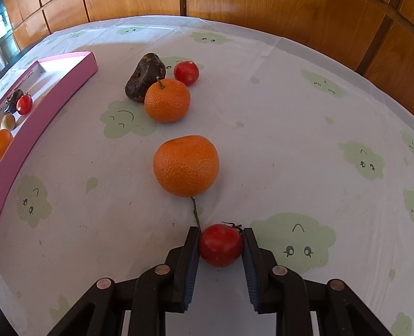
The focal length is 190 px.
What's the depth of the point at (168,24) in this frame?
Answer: ~29.0 cm
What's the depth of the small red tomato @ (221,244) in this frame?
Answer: ~10.0 cm
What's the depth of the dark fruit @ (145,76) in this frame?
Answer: ~15.6 cm
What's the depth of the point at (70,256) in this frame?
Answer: ~10.7 cm
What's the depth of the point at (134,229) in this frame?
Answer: ~12.2 cm
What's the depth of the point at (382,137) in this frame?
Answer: ~17.2 cm
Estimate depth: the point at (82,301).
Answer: ~5.0 cm
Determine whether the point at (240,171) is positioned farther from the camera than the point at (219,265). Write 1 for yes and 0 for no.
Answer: 1
